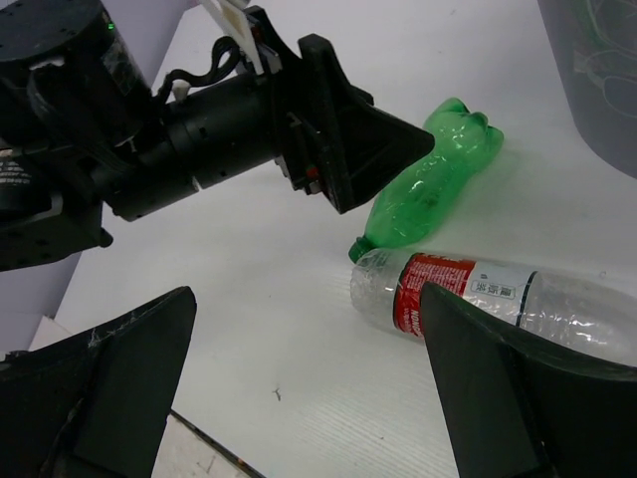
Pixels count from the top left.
* **TCP to the bottle at <589, 318> along tool axis (centimeters):** 2.7
* **required lateral move for the bottle at <589, 318>:** right
